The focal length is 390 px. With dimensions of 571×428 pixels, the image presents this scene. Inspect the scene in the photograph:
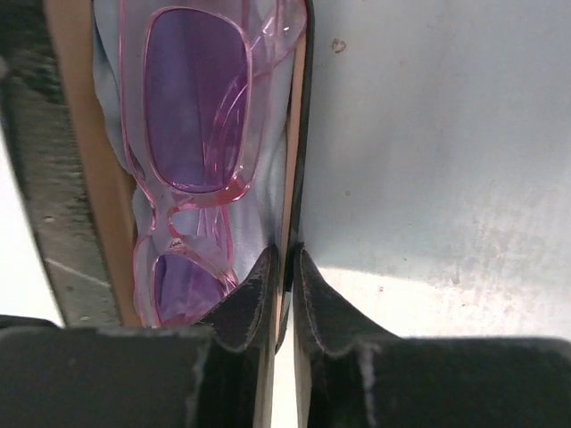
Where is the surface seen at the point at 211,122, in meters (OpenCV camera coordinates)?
(-0.025, -0.031, 0.131)

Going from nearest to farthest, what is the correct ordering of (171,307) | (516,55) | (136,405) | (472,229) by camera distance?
1. (136,405)
2. (516,55)
3. (472,229)
4. (171,307)

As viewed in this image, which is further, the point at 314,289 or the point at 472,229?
the point at 472,229

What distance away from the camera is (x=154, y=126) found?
0.460 feet

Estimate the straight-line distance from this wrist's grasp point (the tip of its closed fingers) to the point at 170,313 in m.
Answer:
0.05

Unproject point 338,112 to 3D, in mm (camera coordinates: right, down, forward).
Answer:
(17, -32, 120)

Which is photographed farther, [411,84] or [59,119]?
[59,119]

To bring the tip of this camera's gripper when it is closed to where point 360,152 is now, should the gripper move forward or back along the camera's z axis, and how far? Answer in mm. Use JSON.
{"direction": "back", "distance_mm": 26}

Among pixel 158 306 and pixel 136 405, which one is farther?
pixel 158 306

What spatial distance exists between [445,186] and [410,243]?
2.4cm

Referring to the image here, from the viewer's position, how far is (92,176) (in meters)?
0.14

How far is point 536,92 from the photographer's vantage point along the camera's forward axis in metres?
0.10

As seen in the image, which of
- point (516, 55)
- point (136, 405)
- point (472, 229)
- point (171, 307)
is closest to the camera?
point (136, 405)

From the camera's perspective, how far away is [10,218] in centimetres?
21.9

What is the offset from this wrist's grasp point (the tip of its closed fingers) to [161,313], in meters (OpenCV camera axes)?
(-0.050, 0.024, 0.008)

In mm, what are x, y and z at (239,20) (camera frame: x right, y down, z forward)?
(-14, -58, 114)

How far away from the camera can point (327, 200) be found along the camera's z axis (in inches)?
5.35

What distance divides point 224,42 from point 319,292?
0.08 m

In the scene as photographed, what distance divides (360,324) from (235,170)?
7.5cm

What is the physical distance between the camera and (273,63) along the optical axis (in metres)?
0.12

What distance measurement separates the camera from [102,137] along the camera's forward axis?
14.7 cm

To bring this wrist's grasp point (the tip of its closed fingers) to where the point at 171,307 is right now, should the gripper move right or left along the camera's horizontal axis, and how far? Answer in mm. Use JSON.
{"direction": "left", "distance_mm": 46}

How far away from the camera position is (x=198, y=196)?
0.14 metres

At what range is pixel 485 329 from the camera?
136 mm

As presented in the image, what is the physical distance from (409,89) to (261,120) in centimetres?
4.6

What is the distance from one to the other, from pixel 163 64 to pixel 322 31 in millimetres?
55

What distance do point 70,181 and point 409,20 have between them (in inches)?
4.90
